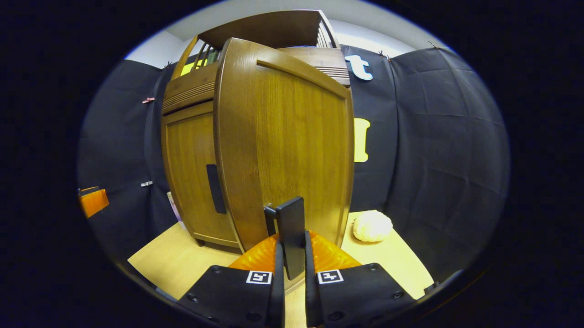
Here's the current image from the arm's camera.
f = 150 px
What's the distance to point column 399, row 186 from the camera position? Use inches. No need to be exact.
35 in

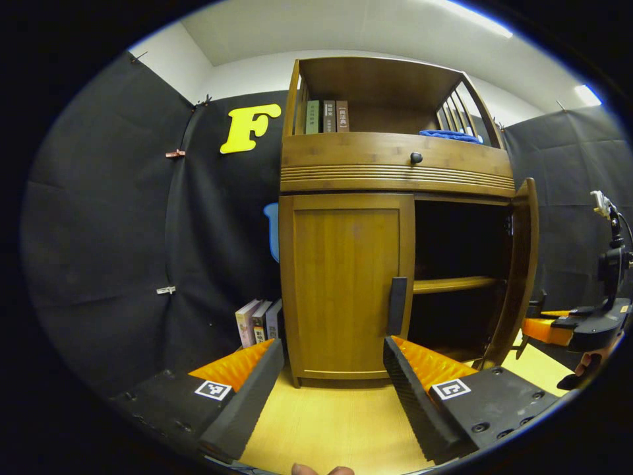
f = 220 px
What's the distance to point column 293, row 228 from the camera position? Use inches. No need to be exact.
17 in

